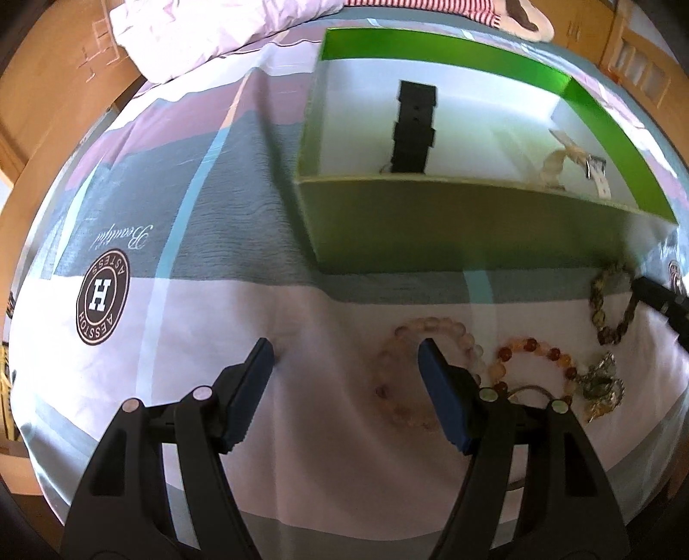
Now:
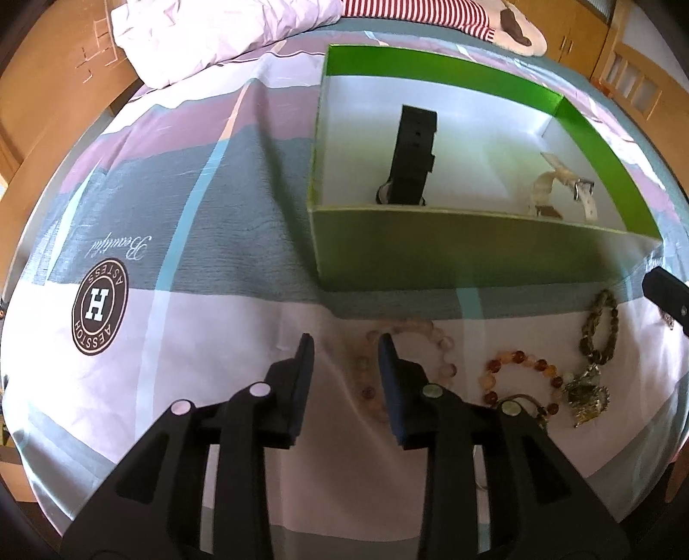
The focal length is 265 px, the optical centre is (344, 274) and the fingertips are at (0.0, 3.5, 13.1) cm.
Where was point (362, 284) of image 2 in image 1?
[362, 266]
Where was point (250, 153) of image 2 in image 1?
[250, 138]
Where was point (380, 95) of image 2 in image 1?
[380, 77]
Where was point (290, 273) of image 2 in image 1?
[286, 255]
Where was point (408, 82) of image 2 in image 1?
[411, 63]
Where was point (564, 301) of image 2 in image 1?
[578, 286]
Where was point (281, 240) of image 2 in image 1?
[278, 222]
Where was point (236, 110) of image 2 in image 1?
[237, 98]
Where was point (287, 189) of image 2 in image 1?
[287, 172]
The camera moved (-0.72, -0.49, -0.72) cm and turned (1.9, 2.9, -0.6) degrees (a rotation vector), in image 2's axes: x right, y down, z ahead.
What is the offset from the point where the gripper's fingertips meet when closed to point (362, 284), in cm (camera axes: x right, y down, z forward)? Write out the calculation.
Match in image 1: (362, 266)
Lens distortion: small
Without the rotation = (362, 266) rotated by (-1.9, -2.9, 0.6) degrees = (349, 275)
Parallax in x = 349 − 362 = -13 px
Pixels from centre = 349 − 344 = 5 px
Depth = (focal length × move right − pixels from centre × move ahead) ÷ parallax = (265 × (-0.72) − 5 × (-0.72)) ÷ (-13) = (-190.8 − (-3.6)) ÷ (-13) = -187.2 ÷ (-13) = 14.4 cm
Right of the camera = (x − centre x) × depth ÷ focal length = (362 − 344) × 14.4 ÷ 265 = 1.0 cm
Down from the camera = (y − centre y) × depth ÷ focal length = (284 − 274) × 14.4 ÷ 265 = 0.5 cm
From the fingertips = (right, down, depth) − fingertips = (1.0, 0.5, 14.4) − (0.0, 3.5, 13.1) = (1.0, -3.0, 1.3) cm
Is that point where the fingertips would close? no
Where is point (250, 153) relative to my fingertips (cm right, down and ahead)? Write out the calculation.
Match in image 1: (250, 138)
Lens distortion: too large to triangulate
Estimated depth ≈ 19.0 cm
Right of the camera ≈ -7.6 cm
Down from the camera ≈ -9.8 cm
From the fingertips = (right, down, depth) − fingertips = (-7.6, -9.8, 19.0) − (0.0, 3.5, 13.1) = (-7.6, -13.3, 5.9) cm
Is that point where the fingertips would close? no
